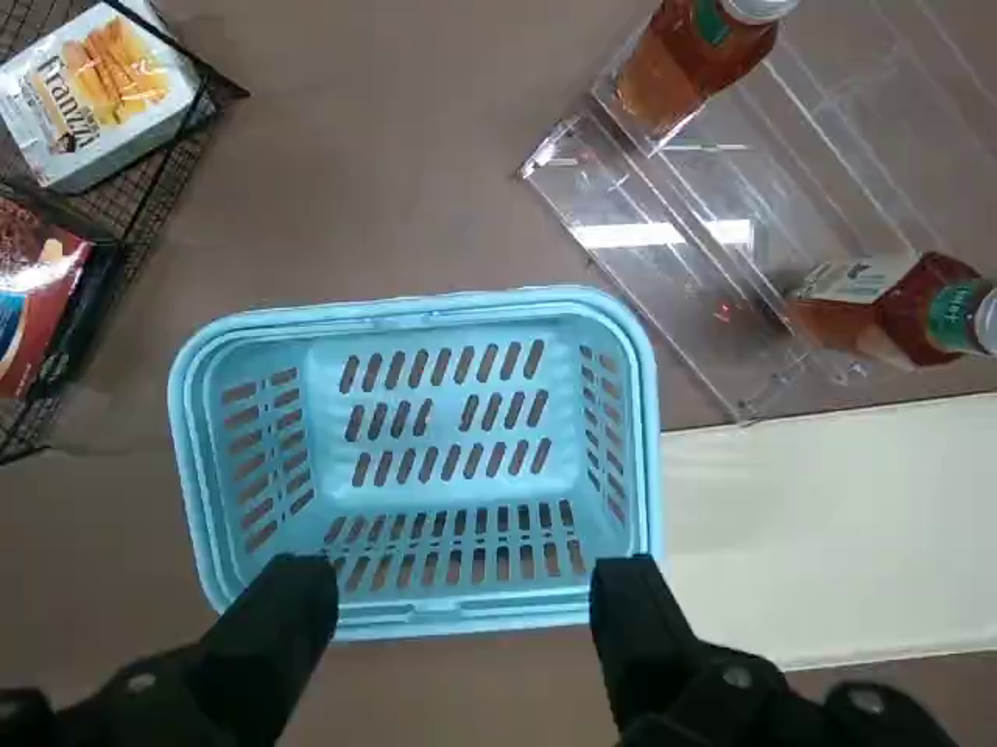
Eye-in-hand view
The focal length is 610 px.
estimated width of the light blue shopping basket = 32.3 cm
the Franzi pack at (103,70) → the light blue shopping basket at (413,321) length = 34.9 cm
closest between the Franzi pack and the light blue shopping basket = the light blue shopping basket
